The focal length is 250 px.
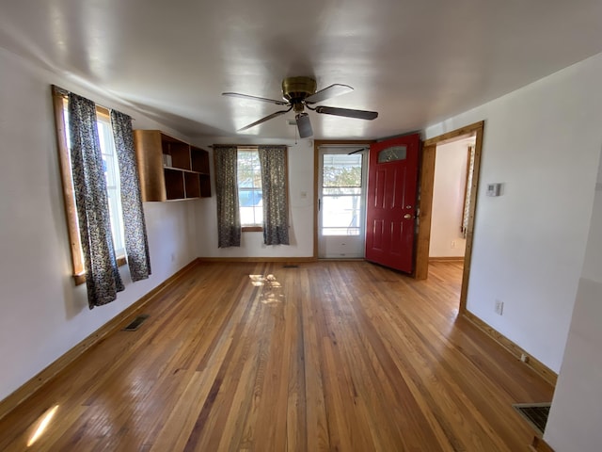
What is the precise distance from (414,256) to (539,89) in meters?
2.45

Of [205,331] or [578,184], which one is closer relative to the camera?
[578,184]

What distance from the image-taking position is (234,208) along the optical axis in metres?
4.39

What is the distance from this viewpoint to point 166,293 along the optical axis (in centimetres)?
330

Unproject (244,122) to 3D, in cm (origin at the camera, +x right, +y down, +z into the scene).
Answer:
(-73, -133, 318)

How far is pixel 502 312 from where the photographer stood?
2240 mm

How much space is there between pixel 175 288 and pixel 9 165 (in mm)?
2269

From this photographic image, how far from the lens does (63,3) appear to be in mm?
1083

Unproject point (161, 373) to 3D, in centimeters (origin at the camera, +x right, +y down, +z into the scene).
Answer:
(-106, 112, 187)

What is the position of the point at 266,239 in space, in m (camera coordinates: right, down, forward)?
(-0.62, 0.25, 4.45)

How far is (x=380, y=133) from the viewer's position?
383 centimetres

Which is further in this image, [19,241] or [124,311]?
[124,311]

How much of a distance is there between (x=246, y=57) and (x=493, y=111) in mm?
2295

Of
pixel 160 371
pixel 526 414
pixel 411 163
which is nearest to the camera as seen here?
pixel 526 414

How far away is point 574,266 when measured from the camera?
1655 millimetres

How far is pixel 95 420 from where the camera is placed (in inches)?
58.7

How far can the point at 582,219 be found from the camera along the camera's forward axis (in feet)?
5.27

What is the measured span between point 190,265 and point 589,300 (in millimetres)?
4553

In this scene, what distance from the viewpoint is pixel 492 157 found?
236 centimetres

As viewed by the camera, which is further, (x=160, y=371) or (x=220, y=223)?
(x=220, y=223)

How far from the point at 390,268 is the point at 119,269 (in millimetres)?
3777

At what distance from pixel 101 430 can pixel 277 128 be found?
3335mm

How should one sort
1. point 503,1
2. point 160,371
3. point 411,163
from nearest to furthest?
point 503,1
point 160,371
point 411,163
